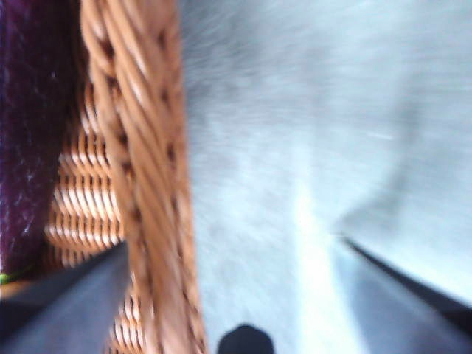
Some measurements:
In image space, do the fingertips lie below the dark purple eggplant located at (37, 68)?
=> Yes.
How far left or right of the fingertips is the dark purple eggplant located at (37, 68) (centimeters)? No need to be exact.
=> About 8 cm left.
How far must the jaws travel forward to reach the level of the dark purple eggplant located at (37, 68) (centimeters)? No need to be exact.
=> Estimated 3 cm.
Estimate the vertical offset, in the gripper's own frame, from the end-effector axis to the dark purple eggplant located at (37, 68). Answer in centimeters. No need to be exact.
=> You'd move 6 cm up.
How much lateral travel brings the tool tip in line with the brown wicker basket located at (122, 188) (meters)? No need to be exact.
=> Maybe 0.04 m left.
